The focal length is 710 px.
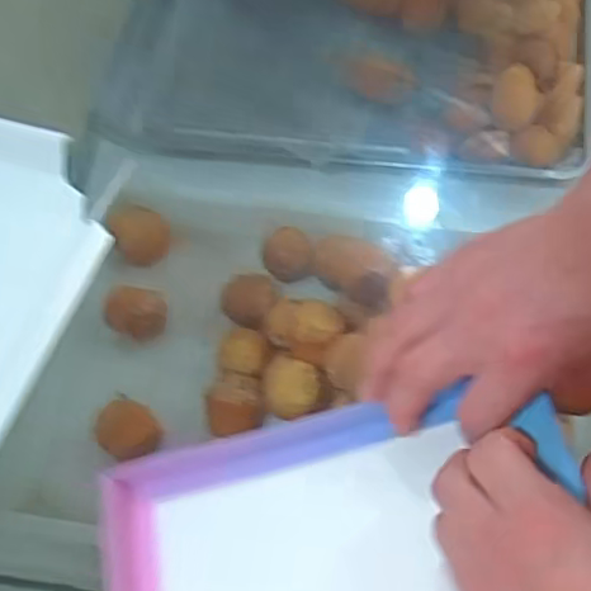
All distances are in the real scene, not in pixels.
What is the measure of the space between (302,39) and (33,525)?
65.3cm

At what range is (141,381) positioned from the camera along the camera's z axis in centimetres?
84.3

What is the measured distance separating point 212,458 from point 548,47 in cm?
65.4

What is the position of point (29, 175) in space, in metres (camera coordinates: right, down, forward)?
(-0.167, -0.079, 0.505)

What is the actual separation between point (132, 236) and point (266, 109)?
0.791 ft

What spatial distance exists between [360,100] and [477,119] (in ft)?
0.597

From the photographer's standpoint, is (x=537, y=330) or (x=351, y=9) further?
(x=351, y=9)

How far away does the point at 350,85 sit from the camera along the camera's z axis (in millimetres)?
924

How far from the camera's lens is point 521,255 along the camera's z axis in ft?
1.059

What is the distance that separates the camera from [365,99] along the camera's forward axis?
3.007 feet

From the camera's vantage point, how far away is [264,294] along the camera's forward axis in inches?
30.74

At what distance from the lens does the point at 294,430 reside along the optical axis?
1.284 ft

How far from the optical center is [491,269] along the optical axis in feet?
1.075

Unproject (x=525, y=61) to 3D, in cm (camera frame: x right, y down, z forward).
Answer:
(26.8, -27.6, 79.9)

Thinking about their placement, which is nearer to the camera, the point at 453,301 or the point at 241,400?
the point at 453,301

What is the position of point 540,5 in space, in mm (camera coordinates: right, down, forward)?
(299, -357, 831)

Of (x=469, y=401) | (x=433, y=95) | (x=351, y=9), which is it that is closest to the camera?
(x=469, y=401)

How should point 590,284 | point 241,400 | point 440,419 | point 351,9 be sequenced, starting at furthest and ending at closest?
point 351,9, point 241,400, point 440,419, point 590,284

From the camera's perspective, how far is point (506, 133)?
2.585 feet

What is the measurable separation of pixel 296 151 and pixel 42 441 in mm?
425

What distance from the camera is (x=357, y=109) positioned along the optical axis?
0.916 metres

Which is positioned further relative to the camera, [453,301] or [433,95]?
[433,95]

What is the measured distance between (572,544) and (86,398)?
2.091ft
